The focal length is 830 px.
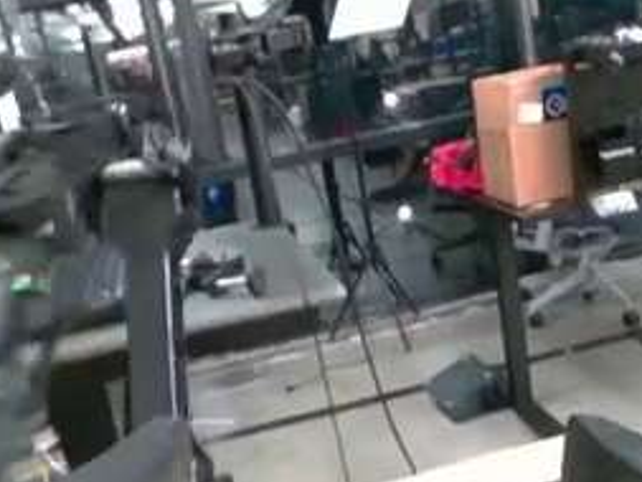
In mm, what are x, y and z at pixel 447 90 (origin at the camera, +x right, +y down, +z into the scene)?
(560, -660, 3713)

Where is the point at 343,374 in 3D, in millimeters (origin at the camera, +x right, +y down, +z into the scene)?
(94, 550, 3359)

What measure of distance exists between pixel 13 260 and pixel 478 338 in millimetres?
3181

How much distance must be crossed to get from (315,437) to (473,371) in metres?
0.625

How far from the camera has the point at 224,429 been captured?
3.036 m

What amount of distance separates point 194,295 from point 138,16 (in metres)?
2.775

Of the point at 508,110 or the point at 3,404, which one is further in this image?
the point at 508,110

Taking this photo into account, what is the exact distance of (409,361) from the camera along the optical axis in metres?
3.384

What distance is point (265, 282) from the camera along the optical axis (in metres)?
1.157

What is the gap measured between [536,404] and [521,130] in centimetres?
95.5

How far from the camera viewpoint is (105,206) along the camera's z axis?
66.5 cm

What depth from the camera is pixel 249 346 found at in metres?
1.075

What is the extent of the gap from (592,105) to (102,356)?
163.9cm

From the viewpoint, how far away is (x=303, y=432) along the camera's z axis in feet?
9.496

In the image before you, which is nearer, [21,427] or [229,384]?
[21,427]

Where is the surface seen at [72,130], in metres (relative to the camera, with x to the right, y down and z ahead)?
(-0.164, -0.072, 0.548)

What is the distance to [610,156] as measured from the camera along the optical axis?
7.356 feet

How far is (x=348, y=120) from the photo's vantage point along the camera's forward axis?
12.074 feet

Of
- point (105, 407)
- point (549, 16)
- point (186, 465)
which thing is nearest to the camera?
point (186, 465)

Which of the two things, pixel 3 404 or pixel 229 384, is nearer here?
pixel 3 404

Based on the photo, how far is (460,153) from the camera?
2.946m

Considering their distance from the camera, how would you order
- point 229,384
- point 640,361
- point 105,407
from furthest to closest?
point 229,384, point 640,361, point 105,407

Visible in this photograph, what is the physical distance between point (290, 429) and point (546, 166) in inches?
51.00
